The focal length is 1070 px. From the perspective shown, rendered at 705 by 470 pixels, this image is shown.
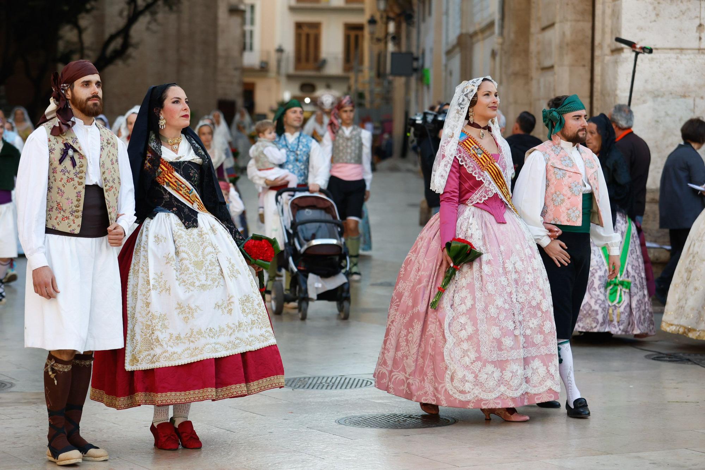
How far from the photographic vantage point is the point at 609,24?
1124 cm

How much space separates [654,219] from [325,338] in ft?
13.3

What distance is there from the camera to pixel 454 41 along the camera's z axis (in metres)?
26.5

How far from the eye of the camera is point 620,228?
8875 mm

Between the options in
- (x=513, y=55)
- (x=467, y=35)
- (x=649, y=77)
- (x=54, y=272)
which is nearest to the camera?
(x=54, y=272)

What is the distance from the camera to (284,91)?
75.2 metres

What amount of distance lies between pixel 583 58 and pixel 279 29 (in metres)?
64.5

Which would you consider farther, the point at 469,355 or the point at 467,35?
the point at 467,35

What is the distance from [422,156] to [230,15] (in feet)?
117

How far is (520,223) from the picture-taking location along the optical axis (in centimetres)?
616

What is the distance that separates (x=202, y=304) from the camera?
5391 mm

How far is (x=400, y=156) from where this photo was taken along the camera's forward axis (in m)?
43.7

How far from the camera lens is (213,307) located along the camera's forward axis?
5414mm

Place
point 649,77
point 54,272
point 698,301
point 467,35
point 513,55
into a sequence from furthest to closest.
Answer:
point 467,35 > point 513,55 > point 649,77 > point 698,301 > point 54,272

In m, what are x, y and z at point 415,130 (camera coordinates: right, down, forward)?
(0.55, -0.92, 9.41)

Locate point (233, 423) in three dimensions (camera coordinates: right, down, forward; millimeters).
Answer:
(-684, 1081, 6109)

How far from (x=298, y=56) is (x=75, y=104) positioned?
71143 millimetres

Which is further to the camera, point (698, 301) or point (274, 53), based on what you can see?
point (274, 53)

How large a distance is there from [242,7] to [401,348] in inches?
1591

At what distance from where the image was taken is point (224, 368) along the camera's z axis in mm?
5402

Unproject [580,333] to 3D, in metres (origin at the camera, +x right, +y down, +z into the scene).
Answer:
(1.96, 0.85, 9.18)

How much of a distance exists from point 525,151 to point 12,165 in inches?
207

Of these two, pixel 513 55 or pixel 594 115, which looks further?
pixel 513 55
